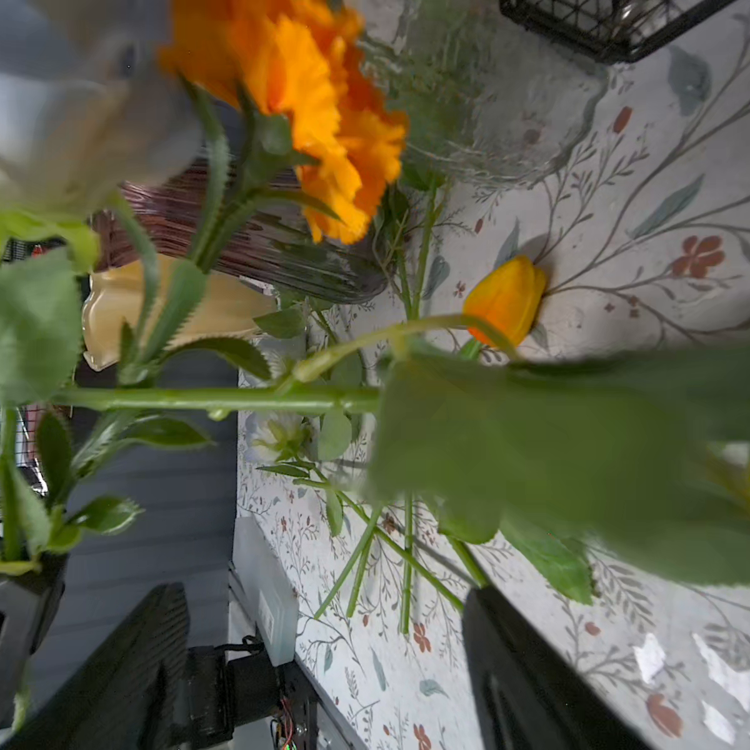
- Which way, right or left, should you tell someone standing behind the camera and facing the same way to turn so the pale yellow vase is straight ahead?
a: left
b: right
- a
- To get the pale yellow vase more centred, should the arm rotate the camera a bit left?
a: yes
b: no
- a
